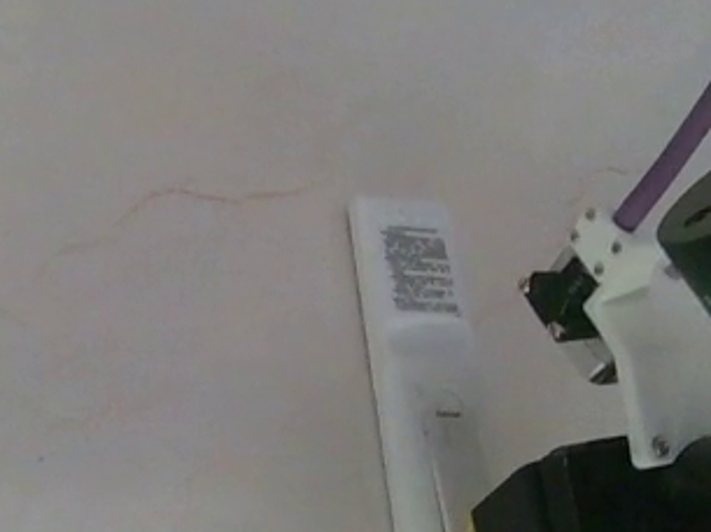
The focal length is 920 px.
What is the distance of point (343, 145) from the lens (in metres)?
0.46

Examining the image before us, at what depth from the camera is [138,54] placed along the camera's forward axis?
1.421ft

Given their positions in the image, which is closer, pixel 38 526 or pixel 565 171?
pixel 38 526

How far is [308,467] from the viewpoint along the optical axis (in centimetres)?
37.0

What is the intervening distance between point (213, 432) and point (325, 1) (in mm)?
249

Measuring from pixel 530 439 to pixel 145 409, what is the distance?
0.18 meters

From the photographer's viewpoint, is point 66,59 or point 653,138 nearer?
point 66,59

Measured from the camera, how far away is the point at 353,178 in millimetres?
449

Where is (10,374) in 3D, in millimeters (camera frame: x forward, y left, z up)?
(337, 132, -41)

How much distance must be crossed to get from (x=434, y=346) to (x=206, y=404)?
0.355 feet

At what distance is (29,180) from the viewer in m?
0.38

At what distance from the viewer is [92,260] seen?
1.228ft

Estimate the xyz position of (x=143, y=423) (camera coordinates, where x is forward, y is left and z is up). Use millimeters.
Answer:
(350, 83, -62)

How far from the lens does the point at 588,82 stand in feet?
1.80

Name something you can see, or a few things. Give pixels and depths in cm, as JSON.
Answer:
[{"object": "white remote control", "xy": [416, 414], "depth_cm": 38.4}]

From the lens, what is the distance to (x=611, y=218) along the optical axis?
0.28 metres

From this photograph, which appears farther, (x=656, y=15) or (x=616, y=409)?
(x=656, y=15)

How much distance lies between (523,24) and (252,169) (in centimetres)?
20.7
